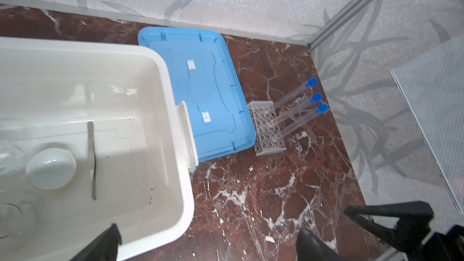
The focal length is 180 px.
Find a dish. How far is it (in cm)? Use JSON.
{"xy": [50, 166], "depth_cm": 30.4}
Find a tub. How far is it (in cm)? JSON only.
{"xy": [162, 66], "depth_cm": 25.7}
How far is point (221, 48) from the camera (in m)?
0.537
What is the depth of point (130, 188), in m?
0.353
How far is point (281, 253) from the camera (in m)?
0.432
